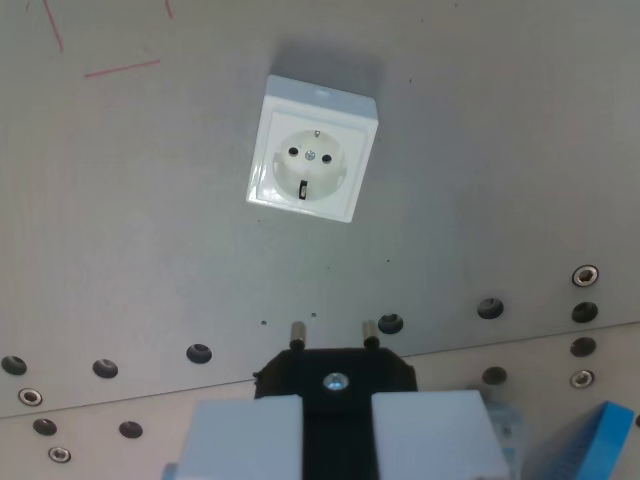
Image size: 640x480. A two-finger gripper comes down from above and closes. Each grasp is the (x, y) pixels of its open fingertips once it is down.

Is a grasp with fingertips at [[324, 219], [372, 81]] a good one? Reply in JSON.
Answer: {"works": true}

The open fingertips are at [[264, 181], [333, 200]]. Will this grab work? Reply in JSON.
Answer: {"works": false, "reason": "too_narrow"}

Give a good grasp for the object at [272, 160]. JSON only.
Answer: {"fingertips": [[238, 131], [379, 161]]}

